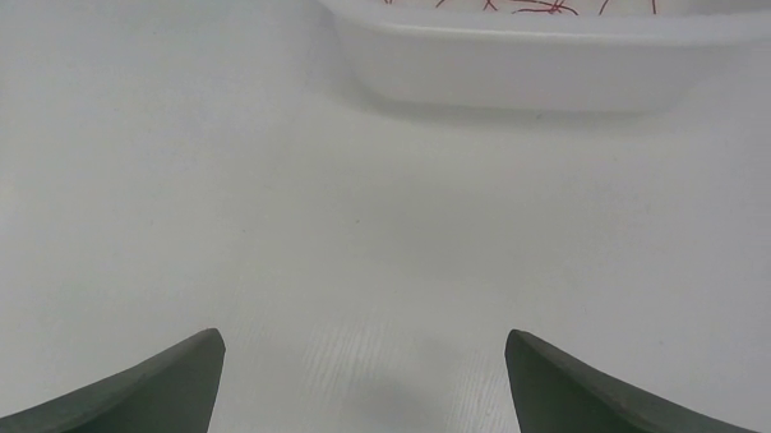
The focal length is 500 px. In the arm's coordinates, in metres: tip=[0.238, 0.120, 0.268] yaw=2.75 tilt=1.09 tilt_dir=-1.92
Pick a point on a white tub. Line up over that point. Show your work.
White tub: pixel (536, 63)
Spot straight below the gripper: (390, 376)
Gap right in the image ~ 0.104 m
Gap up in the image ~ 0.202 m
Image right, in the arm's axes = (cos(yaw), sin(yaw)) = (cos(2.75), sin(2.75)) = (-0.924, 0.382)
Image up, in the arm's axes = (-sin(yaw), cos(yaw)) = (-0.382, -0.924)
Move = gap right * image right + gap up * image up = 0.104 * (-0.924, 0.382) + 0.202 * (-0.382, -0.924) = (-0.173, -0.147) m
Target = tip + move = (0.238, 0.120) + (-0.173, -0.147) = (0.065, -0.027) m
Length of the move = sqrt((-0.173)**2 + (-0.147)**2) = 0.227 m
Lined up before the move (within 0.02 m)? 0.227 >= 0.02, so no
